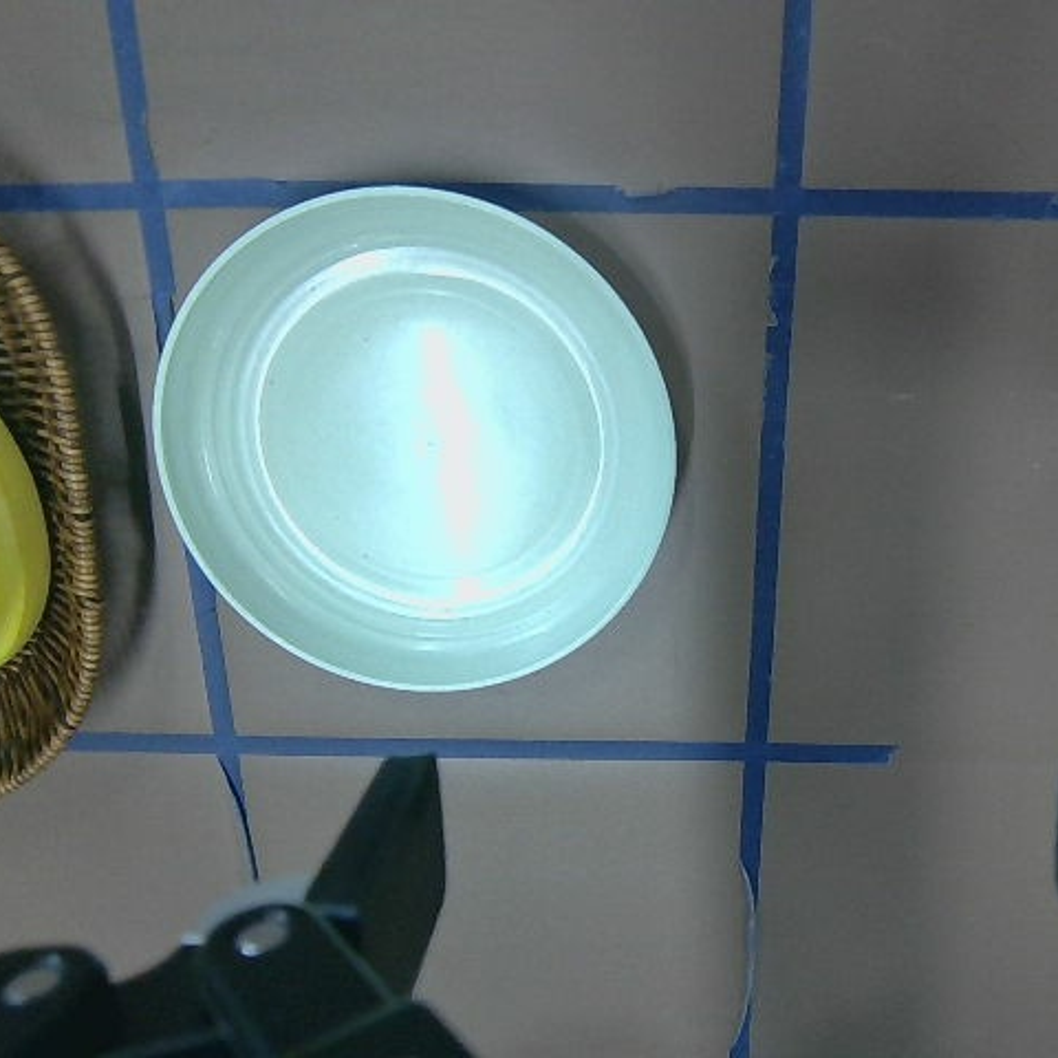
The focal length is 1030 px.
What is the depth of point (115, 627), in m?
0.443
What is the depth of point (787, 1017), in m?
0.515
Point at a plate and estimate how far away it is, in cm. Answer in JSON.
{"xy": [415, 408], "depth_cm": 40.2}
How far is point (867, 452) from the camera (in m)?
0.415
